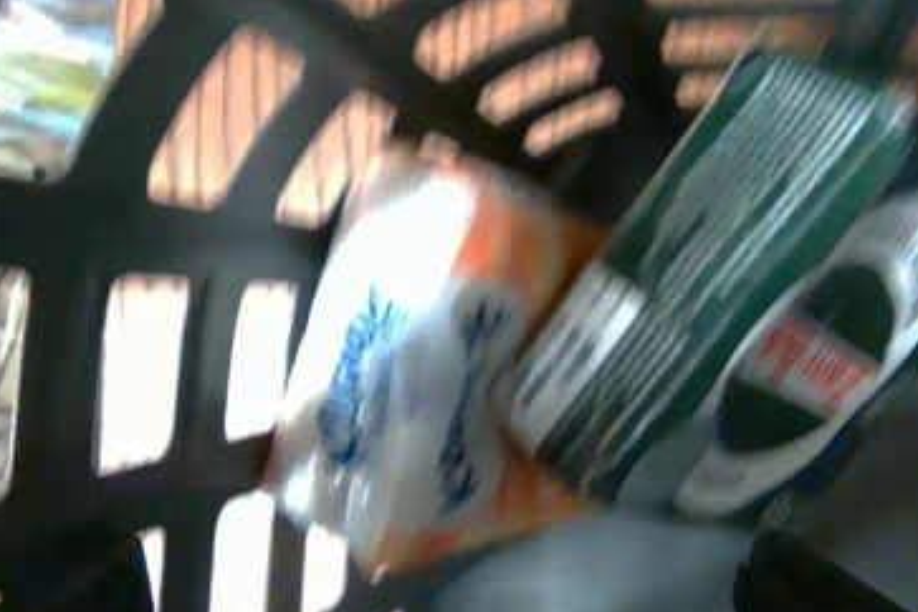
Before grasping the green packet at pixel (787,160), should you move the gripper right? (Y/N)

Y

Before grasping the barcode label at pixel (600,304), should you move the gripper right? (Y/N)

Y

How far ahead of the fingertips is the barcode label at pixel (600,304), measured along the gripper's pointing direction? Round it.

Close to 3 cm.

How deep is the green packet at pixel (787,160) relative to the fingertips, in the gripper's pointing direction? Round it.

That'd be 3 cm.

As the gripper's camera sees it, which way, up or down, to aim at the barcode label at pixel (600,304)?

It's up.

